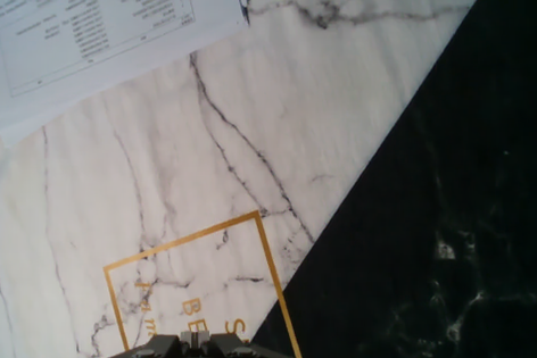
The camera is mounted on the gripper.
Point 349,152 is 0.0 inches above the table.
